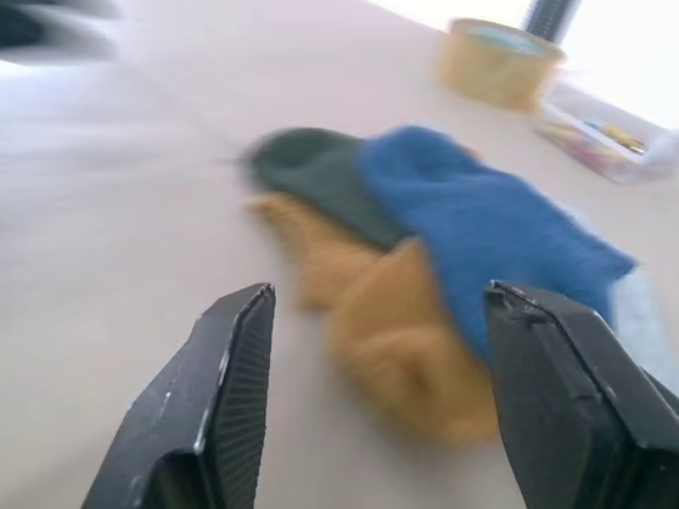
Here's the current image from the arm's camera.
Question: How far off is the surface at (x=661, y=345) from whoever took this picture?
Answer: approximately 216 millimeters

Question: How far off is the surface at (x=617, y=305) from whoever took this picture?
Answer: approximately 221 millimeters

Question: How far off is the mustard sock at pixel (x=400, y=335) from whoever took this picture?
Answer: approximately 175 millimeters

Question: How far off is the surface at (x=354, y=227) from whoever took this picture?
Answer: approximately 227 millimeters

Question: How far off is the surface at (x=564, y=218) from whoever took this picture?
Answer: approximately 238 millimeters

